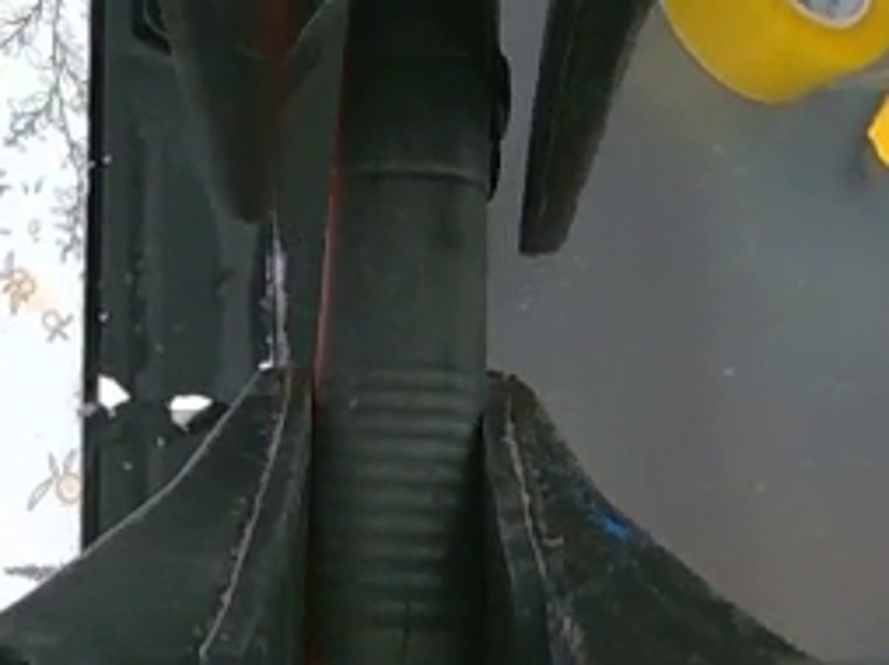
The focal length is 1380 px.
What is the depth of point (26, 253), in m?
0.43
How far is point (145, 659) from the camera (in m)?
0.07
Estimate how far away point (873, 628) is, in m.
0.59
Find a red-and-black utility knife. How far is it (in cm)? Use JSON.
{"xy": [397, 484], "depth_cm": 12.3}
